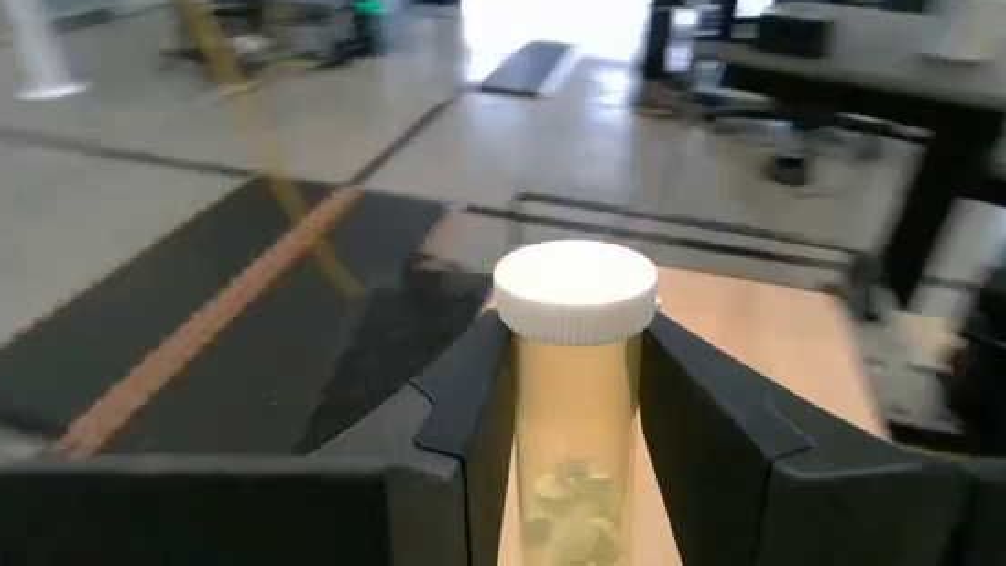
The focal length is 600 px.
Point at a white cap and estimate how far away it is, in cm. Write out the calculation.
Position in the image: (574, 284)
Endpoints: (495, 293), (656, 293)
Size in the image = 656 - 495 = 161 px
Actual size ~ 2.4 cm
Depth = focal length * actual size / size in the image = 600 * 2.4 / 161 = 8.9 cm
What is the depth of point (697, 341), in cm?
9.0
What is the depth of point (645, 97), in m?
3.752
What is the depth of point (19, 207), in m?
2.282
